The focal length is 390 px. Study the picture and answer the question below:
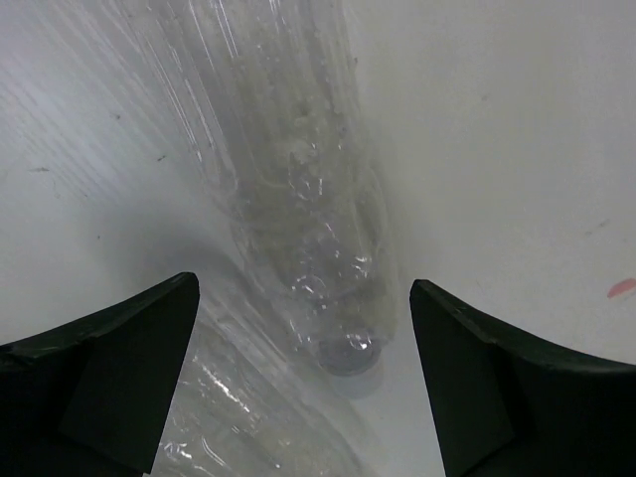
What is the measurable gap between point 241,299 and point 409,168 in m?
0.107

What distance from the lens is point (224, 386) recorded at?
8.57 inches

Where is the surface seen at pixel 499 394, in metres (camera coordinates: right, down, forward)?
(0.036, 0.030, 0.076)

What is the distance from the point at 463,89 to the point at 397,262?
9.0 centimetres

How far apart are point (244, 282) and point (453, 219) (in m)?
0.113

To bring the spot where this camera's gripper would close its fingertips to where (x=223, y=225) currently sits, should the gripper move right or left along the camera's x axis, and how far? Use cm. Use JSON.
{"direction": "left", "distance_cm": 3.8}

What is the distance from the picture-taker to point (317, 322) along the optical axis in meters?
0.214

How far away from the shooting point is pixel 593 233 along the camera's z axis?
22.7cm

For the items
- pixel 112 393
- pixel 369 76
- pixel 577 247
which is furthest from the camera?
pixel 577 247

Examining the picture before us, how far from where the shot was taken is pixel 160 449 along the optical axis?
0.752ft

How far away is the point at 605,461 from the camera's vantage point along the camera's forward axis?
5.3cm

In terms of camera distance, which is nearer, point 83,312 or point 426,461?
point 83,312

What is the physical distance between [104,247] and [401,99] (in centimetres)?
15.1

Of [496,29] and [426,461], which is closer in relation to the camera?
[496,29]

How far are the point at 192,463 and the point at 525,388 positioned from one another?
0.766 ft

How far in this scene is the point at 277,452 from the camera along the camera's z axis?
24.8 centimetres

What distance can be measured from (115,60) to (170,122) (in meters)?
0.029

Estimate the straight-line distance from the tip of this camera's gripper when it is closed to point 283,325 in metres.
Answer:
0.069

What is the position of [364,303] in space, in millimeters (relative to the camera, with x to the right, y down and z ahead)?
(25, 34, 215)

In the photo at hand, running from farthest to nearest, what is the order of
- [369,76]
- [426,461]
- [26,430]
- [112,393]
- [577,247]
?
[426,461] > [577,247] > [369,76] > [112,393] > [26,430]

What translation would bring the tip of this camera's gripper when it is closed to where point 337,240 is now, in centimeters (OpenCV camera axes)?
(1.6, -1.7, 4.5)

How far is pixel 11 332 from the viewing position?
0.185 m

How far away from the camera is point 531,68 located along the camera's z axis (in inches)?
7.14

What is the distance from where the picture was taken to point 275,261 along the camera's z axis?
0.635 ft

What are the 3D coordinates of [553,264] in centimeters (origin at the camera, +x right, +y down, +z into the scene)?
(14.0, 1.3, 23.0)

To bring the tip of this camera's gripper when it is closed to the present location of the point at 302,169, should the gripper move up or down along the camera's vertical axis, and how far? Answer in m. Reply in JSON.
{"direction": "up", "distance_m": 0.050}

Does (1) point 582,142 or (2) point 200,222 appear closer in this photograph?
(2) point 200,222
